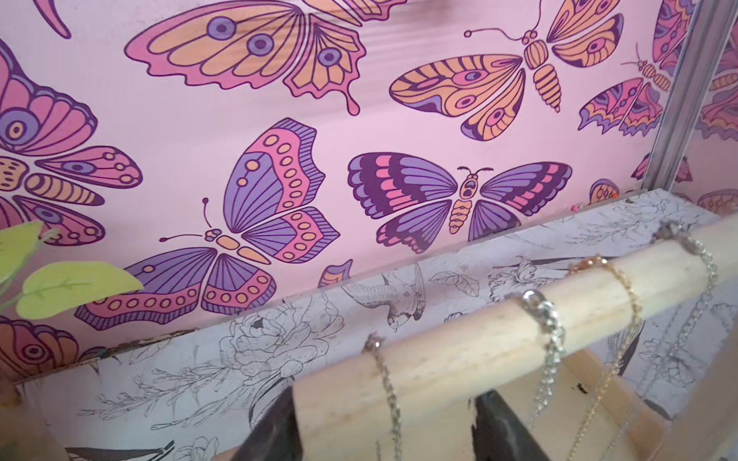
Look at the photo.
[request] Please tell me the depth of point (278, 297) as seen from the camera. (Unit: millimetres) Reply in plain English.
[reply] Maybe 485 mm.
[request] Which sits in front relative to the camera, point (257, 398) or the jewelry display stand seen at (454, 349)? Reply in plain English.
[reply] The jewelry display stand seen at (454, 349), it seems.
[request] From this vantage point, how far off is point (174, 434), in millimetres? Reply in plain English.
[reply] Roughly 339 mm from the viewpoint.
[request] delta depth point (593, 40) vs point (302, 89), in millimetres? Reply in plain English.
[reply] 77 mm.
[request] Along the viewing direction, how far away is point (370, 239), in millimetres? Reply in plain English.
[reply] About 490 mm from the camera.
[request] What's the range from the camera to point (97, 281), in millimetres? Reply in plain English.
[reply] That's 182 mm.
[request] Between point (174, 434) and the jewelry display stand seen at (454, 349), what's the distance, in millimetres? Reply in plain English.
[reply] 354 mm
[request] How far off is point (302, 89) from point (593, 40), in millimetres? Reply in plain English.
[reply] About 406 mm.
